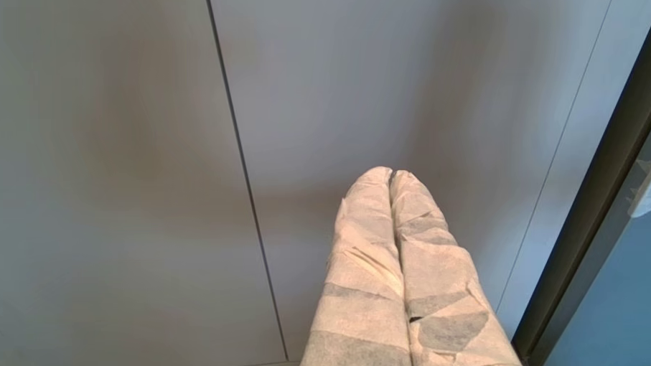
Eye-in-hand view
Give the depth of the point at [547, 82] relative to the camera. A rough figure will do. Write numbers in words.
Sixty-two centimetres
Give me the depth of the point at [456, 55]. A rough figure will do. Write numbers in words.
Fifty-eight centimetres
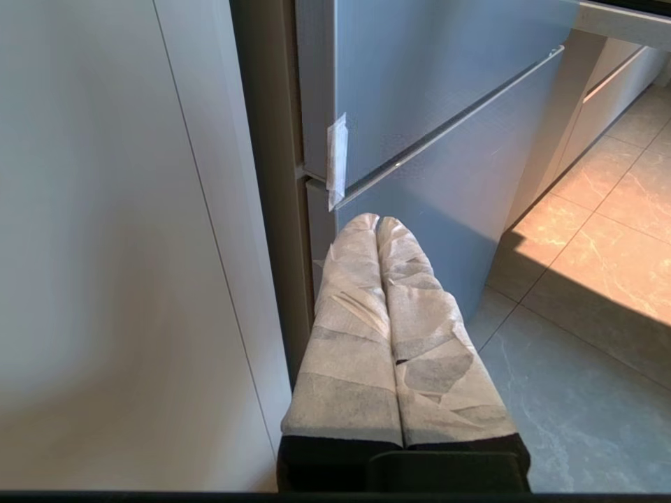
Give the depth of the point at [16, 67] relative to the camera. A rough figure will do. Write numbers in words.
Twenty-nine centimetres
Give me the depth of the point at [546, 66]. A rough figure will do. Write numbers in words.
Eighty centimetres
